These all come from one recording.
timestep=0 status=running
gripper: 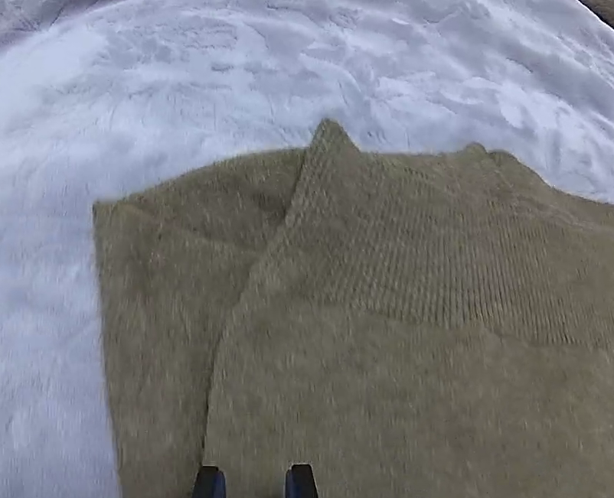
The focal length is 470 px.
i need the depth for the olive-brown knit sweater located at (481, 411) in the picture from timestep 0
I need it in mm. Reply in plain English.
Relative to the camera, the olive-brown knit sweater located at (481, 411) in the picture from timestep 0 sits at a depth of 160 mm.
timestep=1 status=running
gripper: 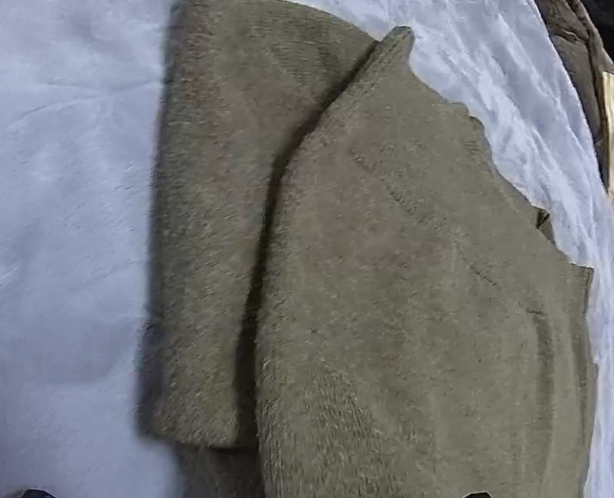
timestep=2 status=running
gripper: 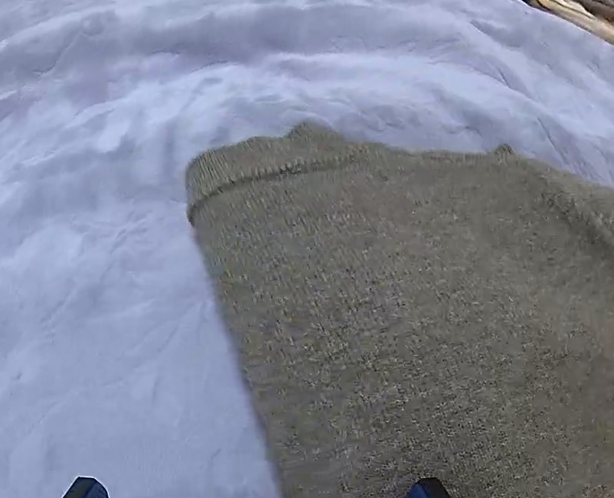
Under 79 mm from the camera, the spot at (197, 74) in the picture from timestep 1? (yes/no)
no
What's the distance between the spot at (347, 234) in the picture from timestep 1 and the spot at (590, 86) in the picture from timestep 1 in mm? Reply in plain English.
The distance from the spot at (347, 234) in the picture from timestep 1 to the spot at (590, 86) in the picture from timestep 1 is 611 mm.
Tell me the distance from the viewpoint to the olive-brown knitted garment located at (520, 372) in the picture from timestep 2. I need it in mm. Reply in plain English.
From the lens, the olive-brown knitted garment located at (520, 372) in the picture from timestep 2 is about 157 mm away.
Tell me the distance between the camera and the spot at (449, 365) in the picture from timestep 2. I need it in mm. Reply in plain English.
From the look of it, the spot at (449, 365) in the picture from timestep 2 is 158 mm from the camera.
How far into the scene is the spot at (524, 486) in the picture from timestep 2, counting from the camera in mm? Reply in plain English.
The estimated depth of the spot at (524, 486) in the picture from timestep 2 from the camera is 132 mm.
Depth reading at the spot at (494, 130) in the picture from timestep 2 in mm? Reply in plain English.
Looking through the camera, the spot at (494, 130) in the picture from timestep 2 is about 239 mm away.
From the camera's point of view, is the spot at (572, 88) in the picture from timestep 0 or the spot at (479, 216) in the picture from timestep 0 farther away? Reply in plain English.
Of the spot at (479, 216) in the picture from timestep 0 and the spot at (572, 88) in the picture from timestep 0, the one with the larger depth is the spot at (572, 88) in the picture from timestep 0.
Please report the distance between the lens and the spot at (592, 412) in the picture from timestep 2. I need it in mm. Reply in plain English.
The camera's distance to the spot at (592, 412) in the picture from timestep 2 comes out to 149 mm.
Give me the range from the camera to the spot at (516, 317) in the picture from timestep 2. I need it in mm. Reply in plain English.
The spot at (516, 317) in the picture from timestep 2 sits 171 mm from the camera.
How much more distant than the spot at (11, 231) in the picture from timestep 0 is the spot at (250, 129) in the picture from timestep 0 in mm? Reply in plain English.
Relative to the spot at (11, 231) in the picture from timestep 0, the spot at (250, 129) in the picture from timestep 0 is further back by 51 mm.
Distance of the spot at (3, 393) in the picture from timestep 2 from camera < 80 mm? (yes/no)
no
